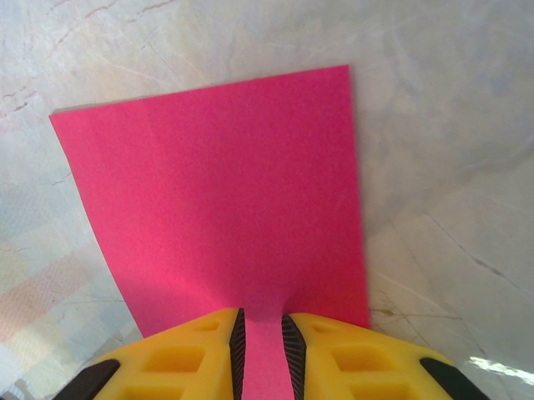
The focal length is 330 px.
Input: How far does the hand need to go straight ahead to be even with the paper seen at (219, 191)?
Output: 5 mm
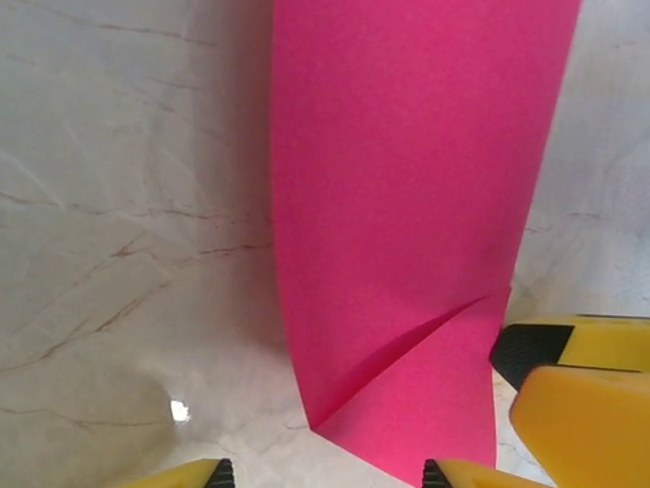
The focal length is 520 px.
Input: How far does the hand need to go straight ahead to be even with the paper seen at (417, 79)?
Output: 47 mm
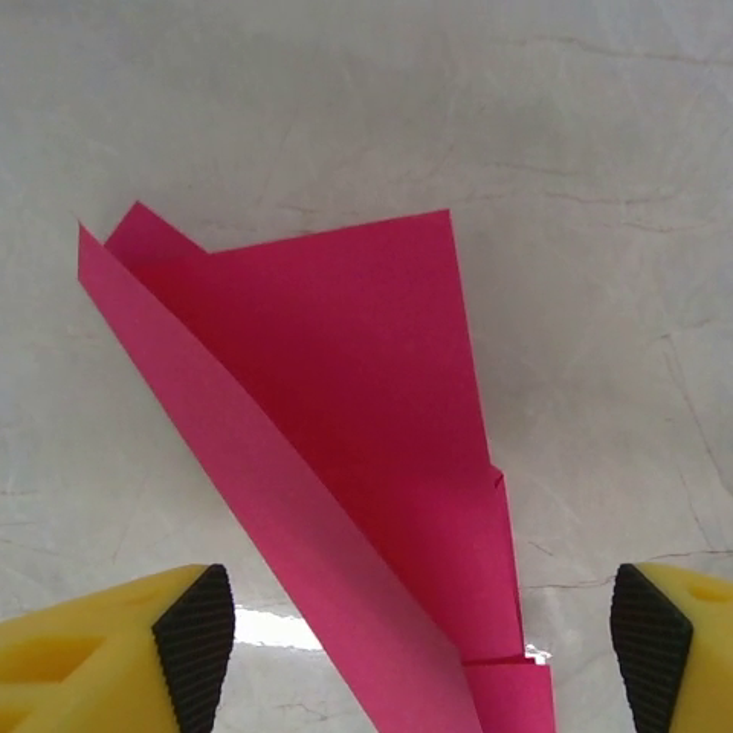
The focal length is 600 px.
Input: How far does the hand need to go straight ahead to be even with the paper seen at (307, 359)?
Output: 45 mm
